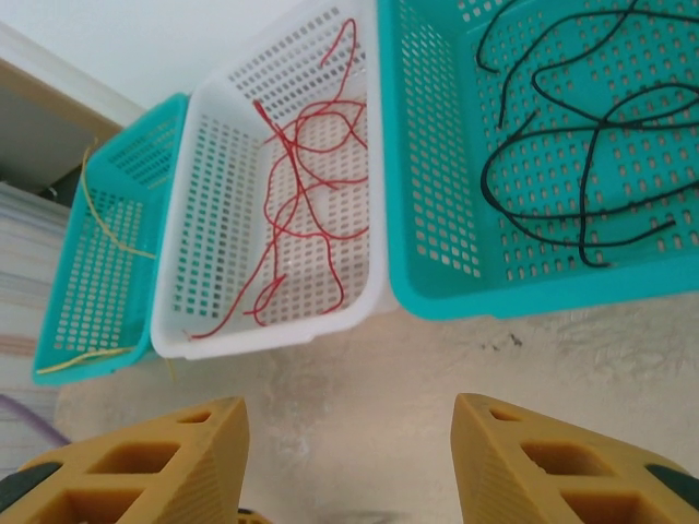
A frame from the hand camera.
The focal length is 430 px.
**Question:** Would you be wrong to say the white basket at (216, 229) is in neither the centre nor the left of the picture?
**Answer:** yes

**Question:** Of the two upright gridlines in a rule-of-thirds overlay, which one, left or right, is more distant from the teal basket at (462, 262)?
**Answer:** left

